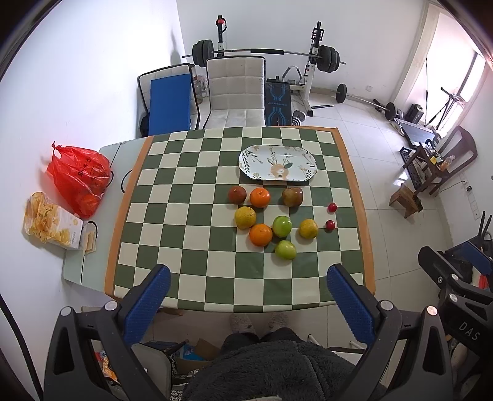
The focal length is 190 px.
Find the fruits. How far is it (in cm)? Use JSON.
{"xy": [282, 226], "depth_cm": 51.1}
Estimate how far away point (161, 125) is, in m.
1.08
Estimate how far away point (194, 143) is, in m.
0.71
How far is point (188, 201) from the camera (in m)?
0.60
